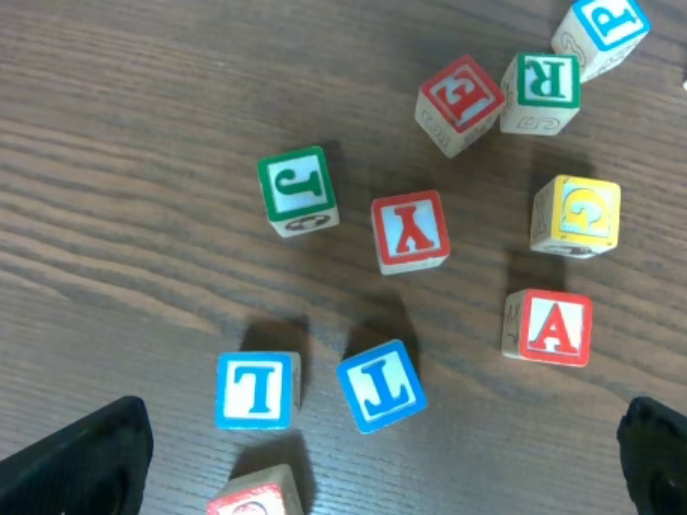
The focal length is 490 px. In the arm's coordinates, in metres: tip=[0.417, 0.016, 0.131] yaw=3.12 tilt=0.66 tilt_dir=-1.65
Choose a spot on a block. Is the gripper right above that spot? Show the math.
Block: at (460, 104)
Going straight down, the gripper lands at: (366, 388)
Offset right in the picture ~ 0.040 m
Offset up in the picture ~ 0.126 m
Picture right, in the arm's axes = (cos(yaw), sin(yaw)) = (cos(3.12), sin(3.12)) = (-1.000, 0.022)
Picture up, in the arm's axes = (-sin(yaw), cos(yaw)) = (-0.022, -1.000)
Move = offset right * picture right + offset up * picture up = 0.040 * (-1.000, 0.022) + 0.126 * (-0.022, -1.000) = (-0.043, -0.125) m
Target = tip + move = (0.417, 0.016) + (-0.043, -0.125) = (0.374, -0.109) m
Length of the move = sqrt((-0.043)**2 + (-0.125)**2) = 0.132 m
Lined up (within 0.02 m)? 0.132 >= 0.02, so no
